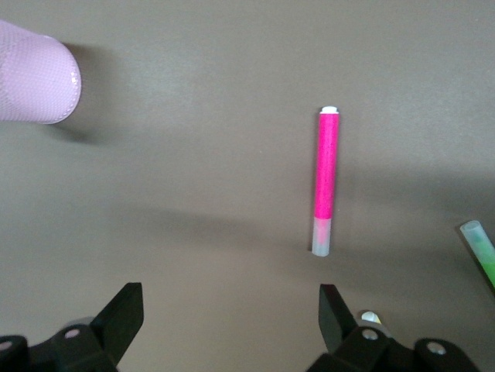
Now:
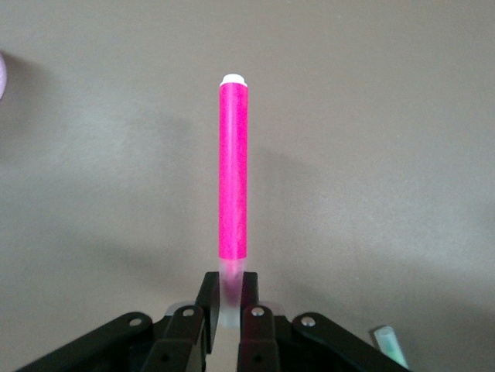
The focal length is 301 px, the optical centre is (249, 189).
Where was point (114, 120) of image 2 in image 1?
[179, 81]
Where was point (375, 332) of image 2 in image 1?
[461, 228]
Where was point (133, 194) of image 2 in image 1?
[213, 146]
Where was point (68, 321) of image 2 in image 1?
[191, 256]
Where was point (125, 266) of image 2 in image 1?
[223, 208]
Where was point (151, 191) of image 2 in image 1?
[228, 139]
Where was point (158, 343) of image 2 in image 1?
on the gripper
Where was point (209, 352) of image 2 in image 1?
on the gripper
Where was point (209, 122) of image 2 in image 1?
[267, 59]
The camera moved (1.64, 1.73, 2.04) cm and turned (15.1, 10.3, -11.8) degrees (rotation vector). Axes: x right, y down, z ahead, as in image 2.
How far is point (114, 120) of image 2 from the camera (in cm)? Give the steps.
Same point in image 1: (179, 81)
Lens distortion: small
Without the rotation = (179, 81) rotated by (-15.1, -10.3, 11.8) degrees = (141, 144)
Shift in x = 141 - 114 = 27 px
Pixels from centre = 141 - 249 = -108 px
Depth = (focal length * move right - pixels from centre * move ahead) / shift = (301 * 1.64 - (-108) * 2.04) / 27 = (493.64 - (-220.32)) / 27 = 713.96 / 27 = 26.4 cm
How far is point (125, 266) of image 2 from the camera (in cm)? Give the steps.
Same point in image 1: (223, 208)
Lens distortion: small
Without the rotation = (223, 208) rotated by (-15.1, -10.3, 11.8) degrees = (152, 280)
Shift in x = 152 - 125 = 27 px
Pixels from centre = 152 - 249 = -97 px
Depth = (focal length * move right - pixels from centre * move ahead) / shift = (301 * 1.64 - (-97) * 2.04) / 27 = (493.64 - (-197.88)) / 27 = 691.52 / 27 = 25.6 cm
